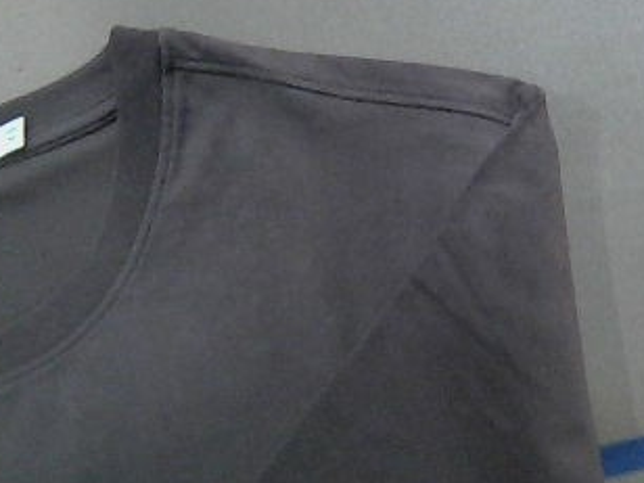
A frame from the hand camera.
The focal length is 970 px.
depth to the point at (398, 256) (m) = 0.312
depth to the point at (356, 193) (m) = 0.321
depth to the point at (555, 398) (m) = 0.290
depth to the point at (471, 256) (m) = 0.307
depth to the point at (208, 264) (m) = 0.339
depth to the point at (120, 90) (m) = 0.360
